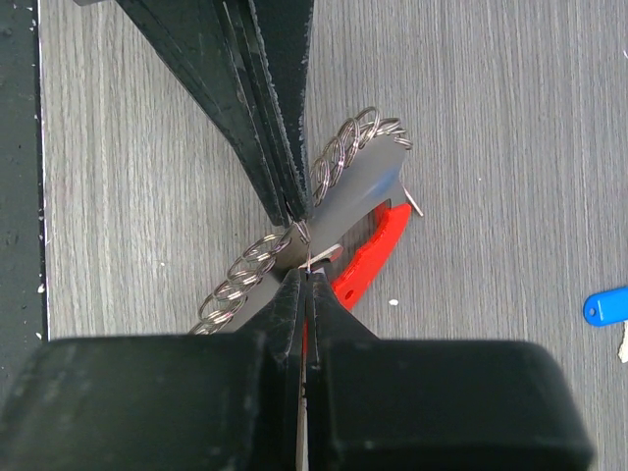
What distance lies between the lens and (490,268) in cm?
24.4

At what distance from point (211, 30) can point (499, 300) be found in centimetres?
23.2

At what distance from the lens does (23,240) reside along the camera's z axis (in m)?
0.194

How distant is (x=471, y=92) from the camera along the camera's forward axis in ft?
0.797

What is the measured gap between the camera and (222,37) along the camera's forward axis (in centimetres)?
8.4

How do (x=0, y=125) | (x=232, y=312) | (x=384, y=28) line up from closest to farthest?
(x=232, y=312) < (x=0, y=125) < (x=384, y=28)

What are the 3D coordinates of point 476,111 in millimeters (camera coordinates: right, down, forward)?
(103, -79, 243)

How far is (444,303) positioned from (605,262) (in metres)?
0.125

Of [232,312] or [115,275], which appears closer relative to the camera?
[232,312]

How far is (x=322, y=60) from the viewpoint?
8.83 inches

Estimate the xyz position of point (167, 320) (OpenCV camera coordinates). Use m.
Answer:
(-0.080, 0.046, 0.207)

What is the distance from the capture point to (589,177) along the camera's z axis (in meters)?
0.260

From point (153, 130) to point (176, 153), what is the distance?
0.017 m

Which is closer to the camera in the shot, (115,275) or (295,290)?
(295,290)

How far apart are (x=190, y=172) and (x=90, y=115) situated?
5.8 cm

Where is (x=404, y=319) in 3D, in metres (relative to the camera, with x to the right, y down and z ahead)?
(0.054, 0.051, 0.233)

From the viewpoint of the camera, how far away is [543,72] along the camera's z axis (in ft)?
0.831

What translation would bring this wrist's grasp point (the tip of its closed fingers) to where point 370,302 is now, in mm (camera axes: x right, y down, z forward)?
(35, 22, 80)

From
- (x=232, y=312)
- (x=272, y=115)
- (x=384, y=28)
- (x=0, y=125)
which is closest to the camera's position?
(x=272, y=115)

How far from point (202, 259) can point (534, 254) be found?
0.687 ft

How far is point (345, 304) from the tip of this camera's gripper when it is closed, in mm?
73

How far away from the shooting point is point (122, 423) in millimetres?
30

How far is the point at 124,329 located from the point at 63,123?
112 millimetres

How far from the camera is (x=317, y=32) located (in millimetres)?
224

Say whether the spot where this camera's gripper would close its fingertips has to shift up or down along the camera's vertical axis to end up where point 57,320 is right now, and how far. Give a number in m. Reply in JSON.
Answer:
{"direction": "down", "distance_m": 0.026}

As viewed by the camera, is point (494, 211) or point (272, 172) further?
point (494, 211)

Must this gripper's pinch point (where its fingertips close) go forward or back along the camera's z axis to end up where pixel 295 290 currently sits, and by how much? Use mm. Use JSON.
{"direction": "back", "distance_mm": 31}
